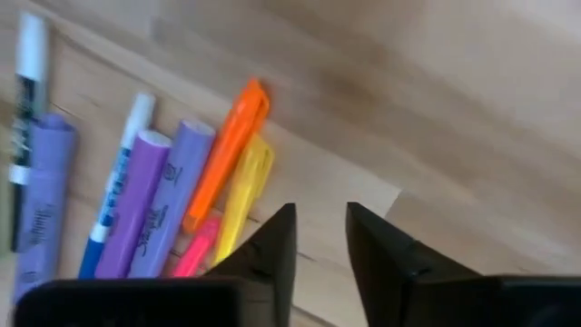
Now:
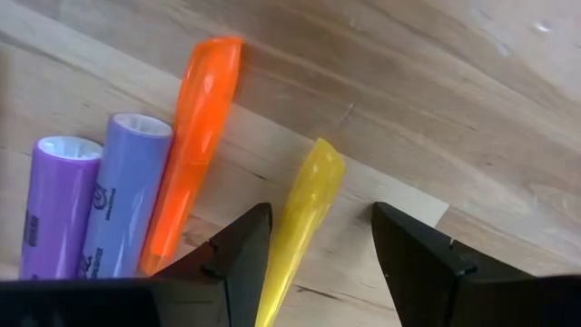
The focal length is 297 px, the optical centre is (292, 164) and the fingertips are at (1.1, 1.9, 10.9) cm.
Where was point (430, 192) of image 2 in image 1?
[388, 180]
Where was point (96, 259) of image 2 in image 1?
[163, 211]
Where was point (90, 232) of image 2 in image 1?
[158, 193]
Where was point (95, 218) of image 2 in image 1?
[164, 185]
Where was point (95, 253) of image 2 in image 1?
[163, 208]
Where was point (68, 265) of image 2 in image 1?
[141, 214]
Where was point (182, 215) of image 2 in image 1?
[214, 192]
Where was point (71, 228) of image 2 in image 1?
[147, 190]
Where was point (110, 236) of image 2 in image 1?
[172, 198]
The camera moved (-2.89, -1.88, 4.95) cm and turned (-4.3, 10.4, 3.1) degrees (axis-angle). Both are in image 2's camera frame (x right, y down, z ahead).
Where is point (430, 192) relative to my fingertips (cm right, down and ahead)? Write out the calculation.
In image 1: (388, 180)
Lens distortion: small
Corrected for the turn = (388, 180) rotated by (4.3, -10.4, -3.1) degrees = (331, 154)
Shift in x = 331 − 430 = -99 px
Pixels from centre = 331 − 292 = 39 px
Depth = (focal length × move right − pixels from centre × move ahead) / shift = (297 × (-2.89) − 39 × 4.95) / (-99) = (-858.33 − 193.05) / (-99) = -1051.38 / (-99) = 10.6 cm
Right of the camera = (x − centre x) × depth / focal length = (430 − 292) × 10.6 / 297 = 4.9 cm
Down from the camera = (y − centre y) × depth / focal length = (192 − 164) × 10.6 / 297 = 1.0 cm
From the fingertips = (right, down, depth) − fingertips = (4.9, 1.0, 10.6) − (1.1, 1.9, 10.9) = (3.8, -0.9, -0.3) cm
Would closing now pinch that exact spot? maybe
